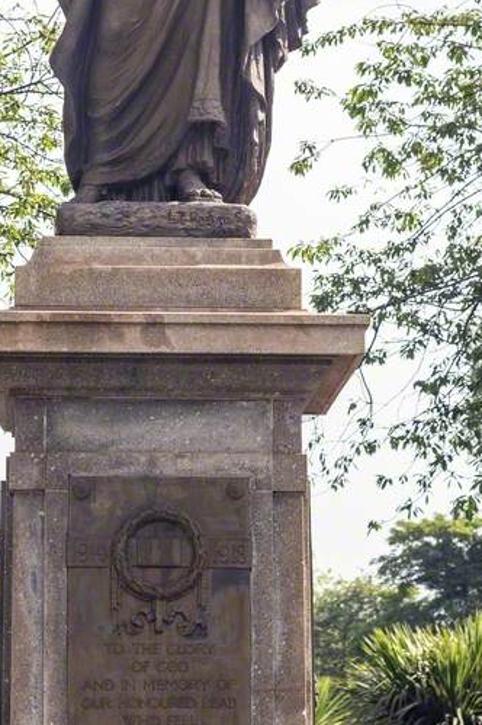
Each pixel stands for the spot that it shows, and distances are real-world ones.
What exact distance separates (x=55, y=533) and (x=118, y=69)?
7.23ft

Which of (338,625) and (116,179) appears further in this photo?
(338,625)

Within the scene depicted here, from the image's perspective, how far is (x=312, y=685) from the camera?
8.14 m

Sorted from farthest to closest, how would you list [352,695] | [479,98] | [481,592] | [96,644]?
[481,592]
[352,695]
[479,98]
[96,644]

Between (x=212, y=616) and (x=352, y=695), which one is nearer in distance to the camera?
(x=212, y=616)

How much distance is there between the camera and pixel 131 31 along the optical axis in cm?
899

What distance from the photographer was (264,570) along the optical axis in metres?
7.97

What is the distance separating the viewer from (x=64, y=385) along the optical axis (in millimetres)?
8005

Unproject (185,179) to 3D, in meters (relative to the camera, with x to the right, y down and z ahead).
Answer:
(-0.24, -0.78, 8.85)

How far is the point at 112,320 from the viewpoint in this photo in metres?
7.88

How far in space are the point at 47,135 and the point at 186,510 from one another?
426 inches

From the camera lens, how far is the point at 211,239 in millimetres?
8540

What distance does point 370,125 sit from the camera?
1855 cm

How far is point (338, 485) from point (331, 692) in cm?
1403

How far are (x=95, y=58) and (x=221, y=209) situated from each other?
3.22 feet

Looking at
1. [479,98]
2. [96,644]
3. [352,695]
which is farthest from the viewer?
[352,695]

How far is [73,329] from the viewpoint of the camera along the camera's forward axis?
311 inches

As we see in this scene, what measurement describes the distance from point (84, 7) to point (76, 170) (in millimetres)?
711

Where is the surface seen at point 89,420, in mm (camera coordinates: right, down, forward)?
(-586, 223, 8055)

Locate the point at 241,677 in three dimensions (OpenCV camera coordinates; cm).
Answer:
(0, 118, 787)

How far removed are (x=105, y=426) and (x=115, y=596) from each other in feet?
2.16

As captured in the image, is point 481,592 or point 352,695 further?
point 481,592

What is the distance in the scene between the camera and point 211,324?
26.0ft
